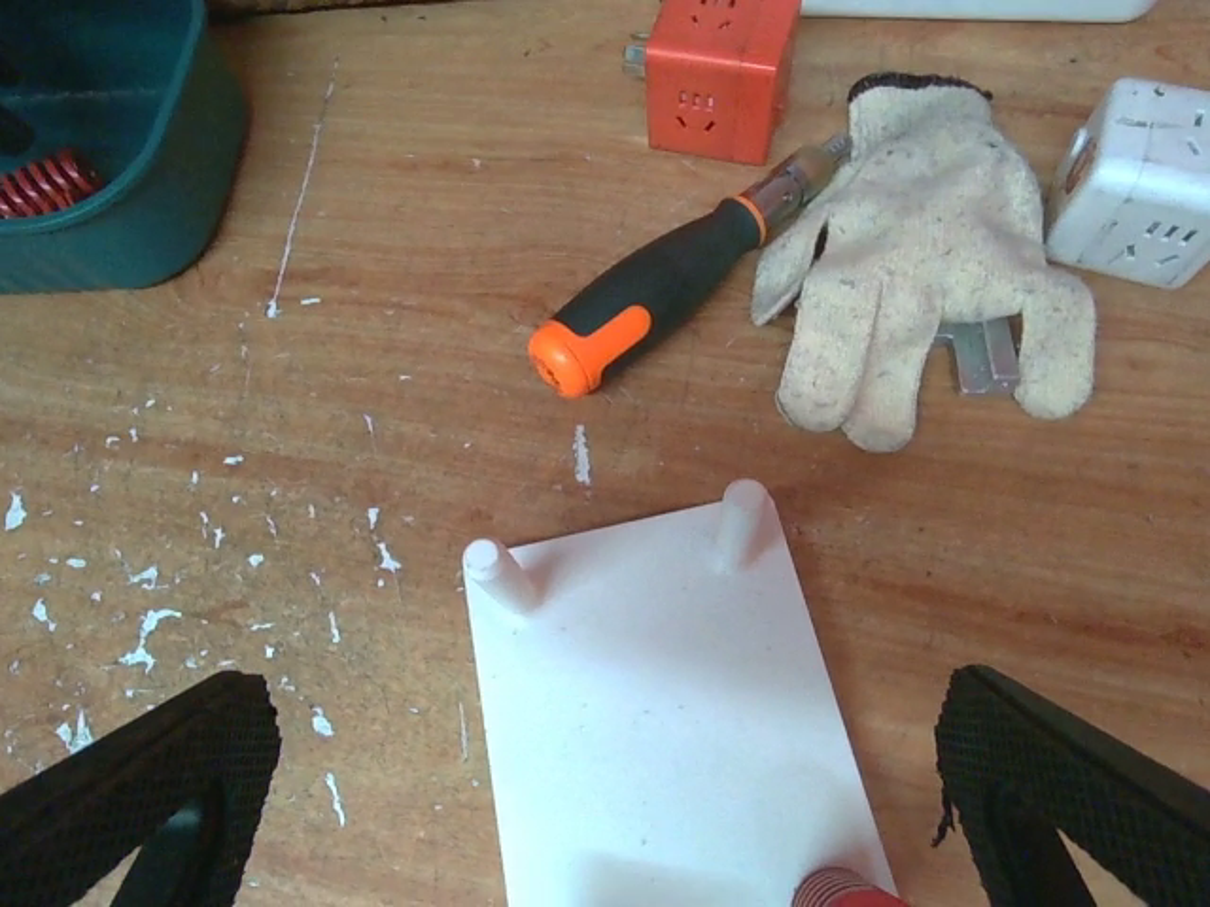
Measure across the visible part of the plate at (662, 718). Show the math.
Real size ≈ 11.9 cm
Edge pixels: (486, 739), (833, 692)
Apparent size = √((833 - 486)² + (739 - 692)²) = 350 px
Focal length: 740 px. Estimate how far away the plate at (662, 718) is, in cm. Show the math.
Distance from the camera = focal length · real size / apparent size = 740 · 11.9 / 350 = 25.2 cm
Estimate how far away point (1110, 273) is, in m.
0.311
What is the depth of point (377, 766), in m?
0.267
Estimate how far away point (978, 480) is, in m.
0.287
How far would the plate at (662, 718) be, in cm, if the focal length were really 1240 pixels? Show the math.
Distance from the camera = focal length · real size / apparent size = 1240 · 11.9 / 350 = 42.2 cm
